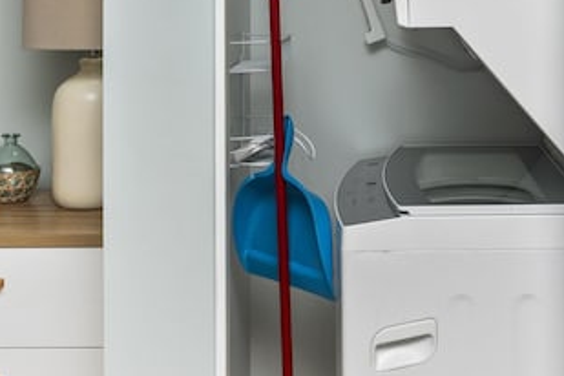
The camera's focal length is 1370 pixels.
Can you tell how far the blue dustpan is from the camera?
2.60 meters
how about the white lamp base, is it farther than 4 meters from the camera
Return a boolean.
false
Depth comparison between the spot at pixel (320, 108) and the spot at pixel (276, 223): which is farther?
the spot at pixel (320, 108)
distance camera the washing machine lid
2.64 meters
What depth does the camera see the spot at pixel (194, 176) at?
2.29 meters
